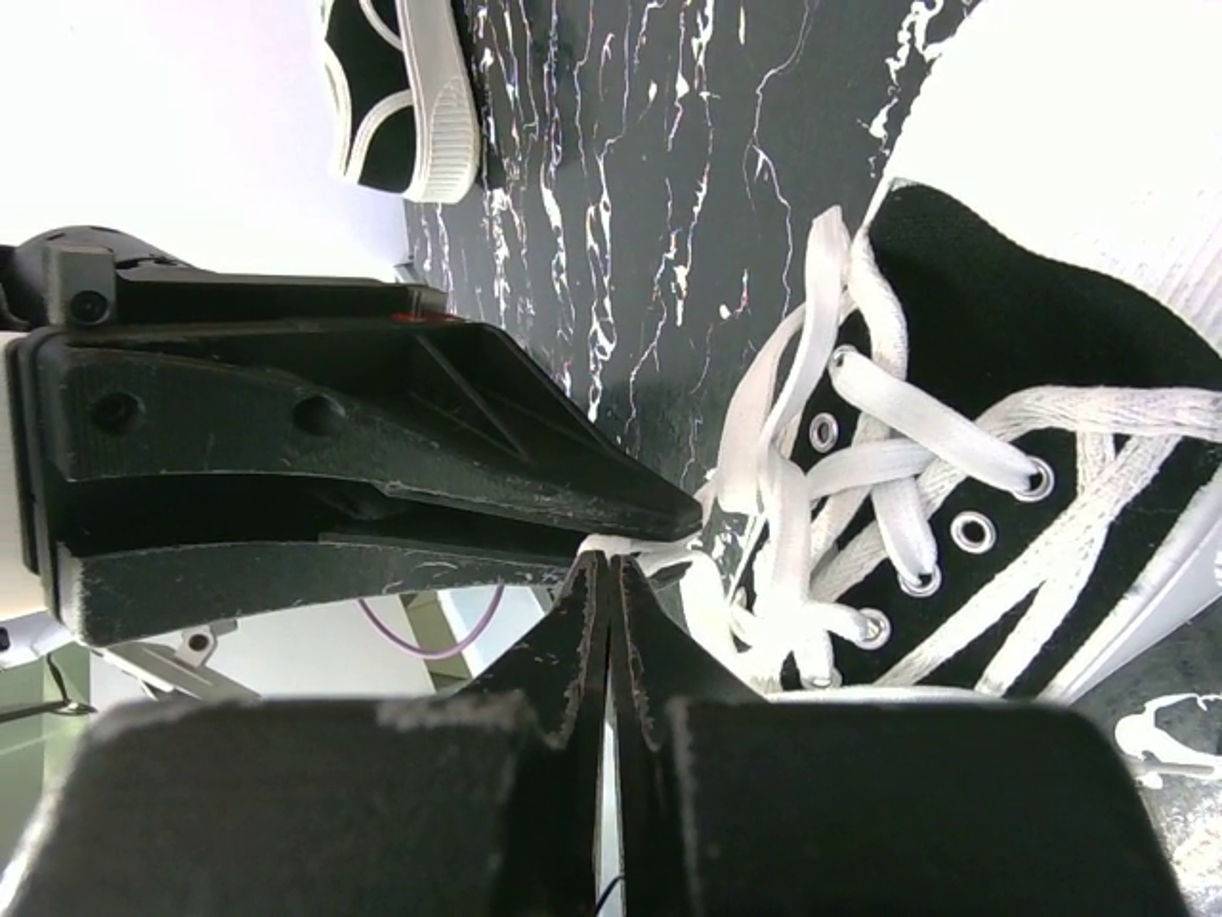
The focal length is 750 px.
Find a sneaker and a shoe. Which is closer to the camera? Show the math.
Sneaker: pixel (974, 478), depth ≈ 14.6 cm
Shoe: pixel (392, 52), depth ≈ 42.5 cm
Compare the depths: 14.6 < 42.5
Closer to the camera: sneaker
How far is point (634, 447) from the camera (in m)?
0.39
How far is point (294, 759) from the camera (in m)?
0.03
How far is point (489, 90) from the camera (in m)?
0.43
